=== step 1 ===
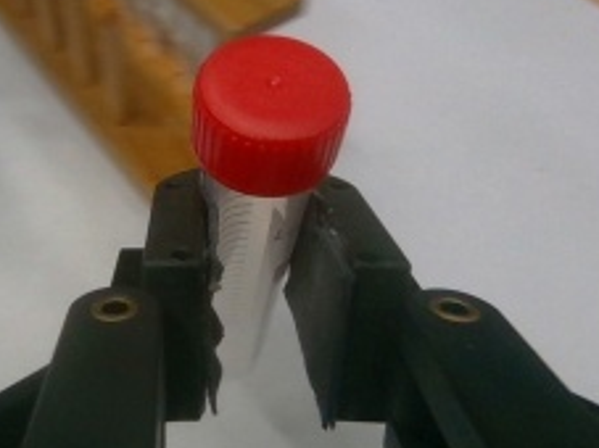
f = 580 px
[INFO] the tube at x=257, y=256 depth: 8.7 cm
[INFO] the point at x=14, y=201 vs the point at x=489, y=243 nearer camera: the point at x=14, y=201
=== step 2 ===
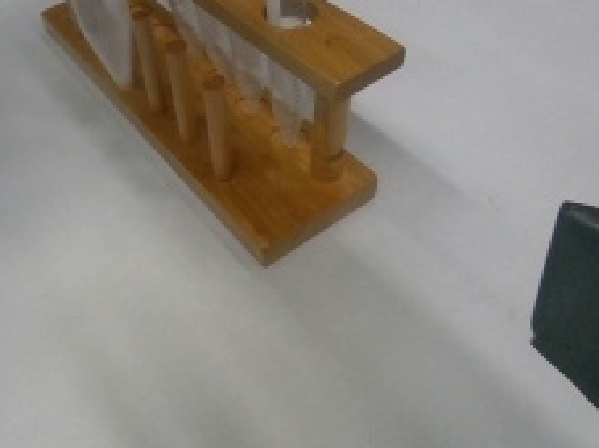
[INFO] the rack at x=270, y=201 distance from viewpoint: 26.1 cm
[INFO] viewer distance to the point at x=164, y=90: 30.0 cm
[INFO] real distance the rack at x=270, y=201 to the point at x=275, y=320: 5.3 cm
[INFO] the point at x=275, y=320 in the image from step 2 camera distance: 24.3 cm
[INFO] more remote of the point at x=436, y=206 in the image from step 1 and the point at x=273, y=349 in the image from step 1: the point at x=436, y=206 in the image from step 1
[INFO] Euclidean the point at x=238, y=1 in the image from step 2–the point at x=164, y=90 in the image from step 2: 8.2 cm
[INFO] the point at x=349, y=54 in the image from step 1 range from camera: 32.3 cm
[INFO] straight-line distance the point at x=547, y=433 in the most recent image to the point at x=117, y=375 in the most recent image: 15.7 cm
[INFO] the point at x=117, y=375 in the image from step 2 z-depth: 22.2 cm
